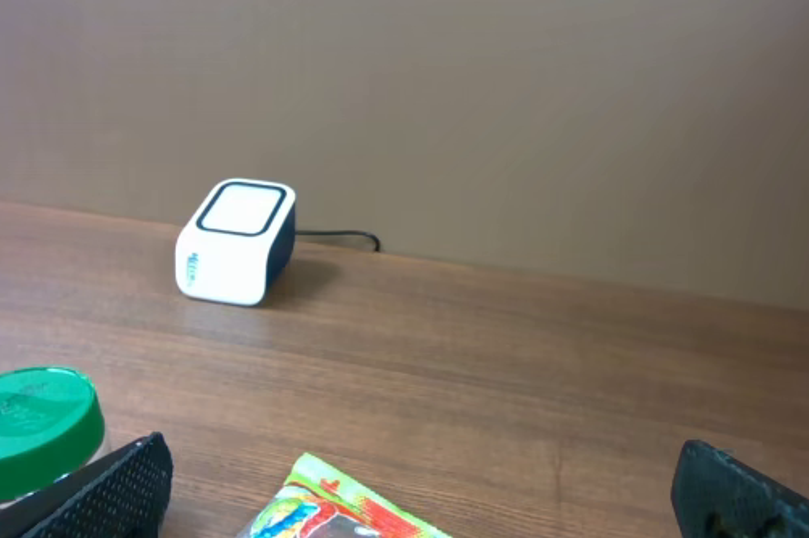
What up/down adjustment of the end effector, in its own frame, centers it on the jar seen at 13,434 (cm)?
8.4 centimetres down.
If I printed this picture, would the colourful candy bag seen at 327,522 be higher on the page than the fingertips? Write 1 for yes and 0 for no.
0.
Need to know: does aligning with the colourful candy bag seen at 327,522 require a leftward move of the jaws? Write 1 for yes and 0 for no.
1
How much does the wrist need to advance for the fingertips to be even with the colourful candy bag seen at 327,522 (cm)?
10.5 centimetres.
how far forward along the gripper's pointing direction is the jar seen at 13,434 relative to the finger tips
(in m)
0.100 metres.
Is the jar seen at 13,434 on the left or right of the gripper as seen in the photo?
Left.
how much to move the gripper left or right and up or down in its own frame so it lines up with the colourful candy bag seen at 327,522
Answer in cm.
4.6 centimetres left, then 14.2 centimetres down.
